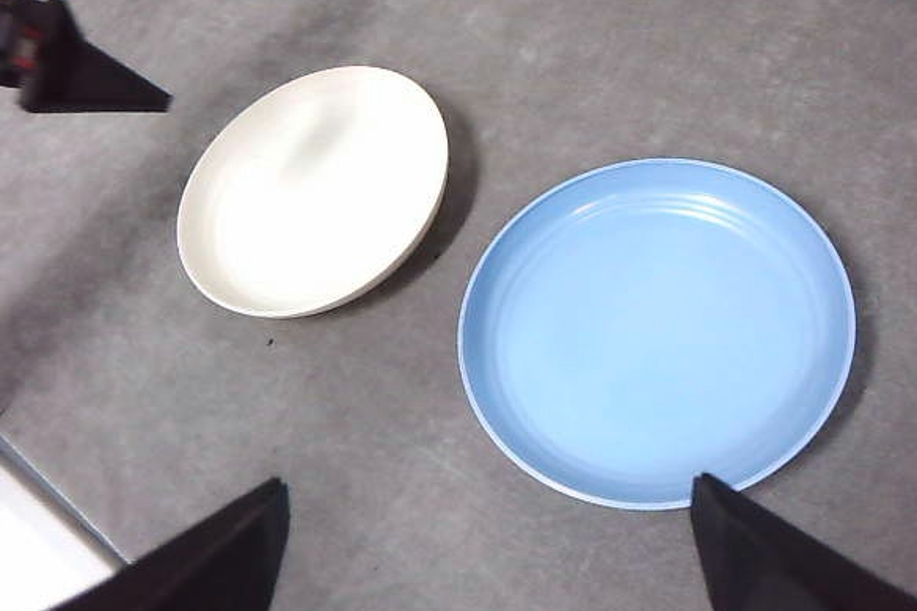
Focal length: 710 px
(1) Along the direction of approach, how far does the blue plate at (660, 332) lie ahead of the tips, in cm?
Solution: 25.2 cm in the pointing direction.
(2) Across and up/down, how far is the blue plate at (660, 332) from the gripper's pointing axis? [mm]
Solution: Shift 92 mm to the right and 68 mm down.
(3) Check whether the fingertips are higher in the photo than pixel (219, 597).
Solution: Yes.
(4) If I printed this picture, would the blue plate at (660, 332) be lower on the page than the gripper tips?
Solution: No.
